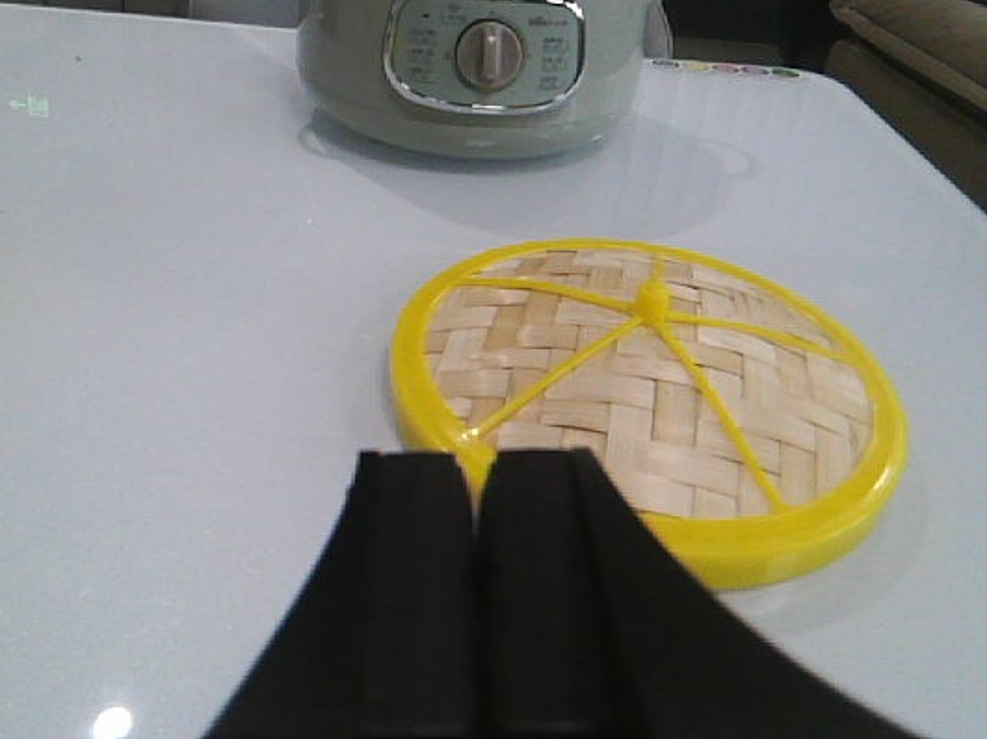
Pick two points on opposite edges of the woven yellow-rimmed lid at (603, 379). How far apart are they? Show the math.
Physical size ~ 21.2 cm
Endpoints: (411, 303), (891, 493)
Size in the image = sqrt((891 - 411)**2 + (493 - 303)**2) = 516 px
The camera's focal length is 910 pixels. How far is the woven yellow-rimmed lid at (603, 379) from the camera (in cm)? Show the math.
Distance = focal length * physical size / size in the image = 910 * 21.2 / 516 = 37.4 cm
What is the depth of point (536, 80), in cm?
55.9
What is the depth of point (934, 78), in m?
1.355
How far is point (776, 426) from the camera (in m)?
0.357
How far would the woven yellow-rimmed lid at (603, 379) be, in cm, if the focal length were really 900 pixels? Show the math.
Distance = focal length * physical size / size in the image = 900 * 21.2 / 516 = 37.0 cm
